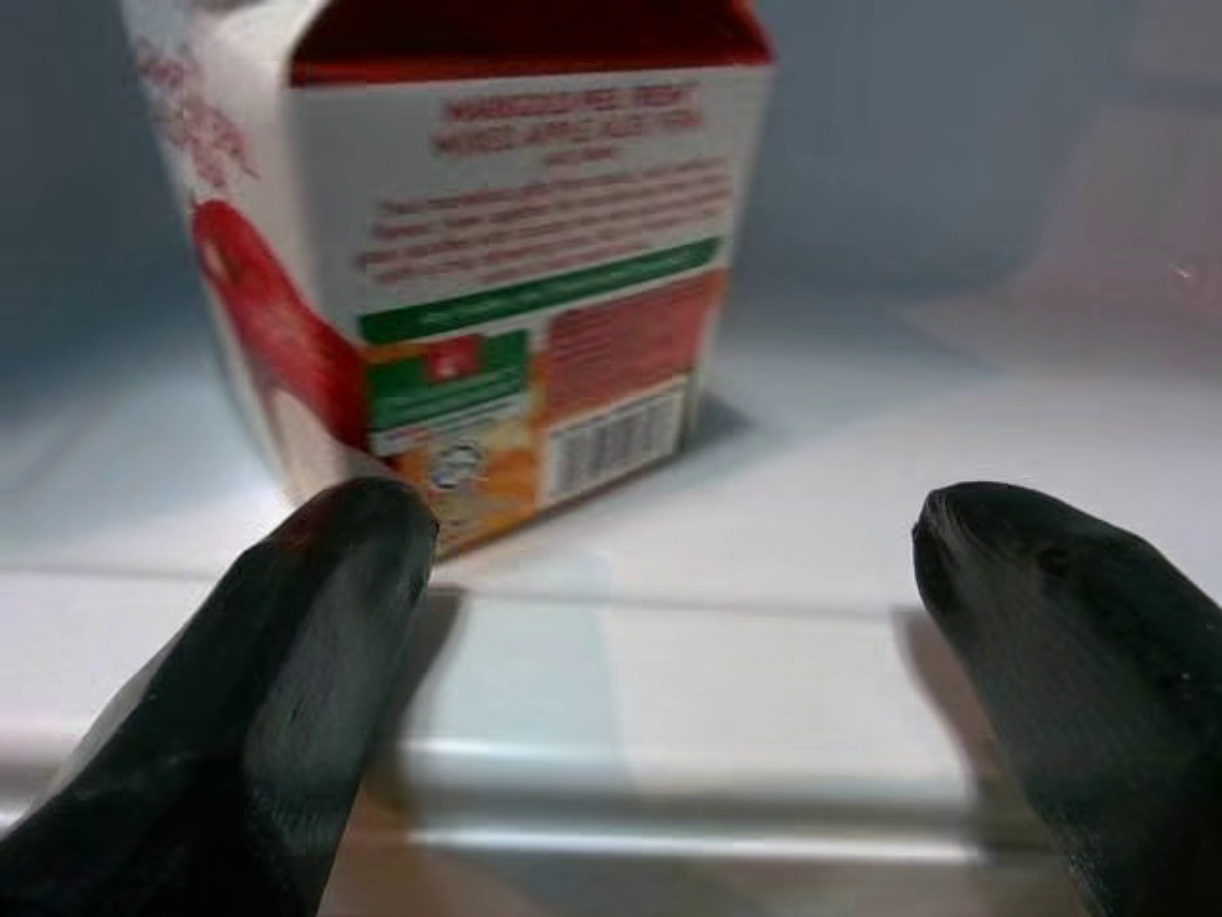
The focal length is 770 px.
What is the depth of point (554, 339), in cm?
11.3
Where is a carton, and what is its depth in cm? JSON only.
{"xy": [499, 287], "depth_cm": 10.3}
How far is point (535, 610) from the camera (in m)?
0.12
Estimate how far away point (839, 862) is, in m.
0.10
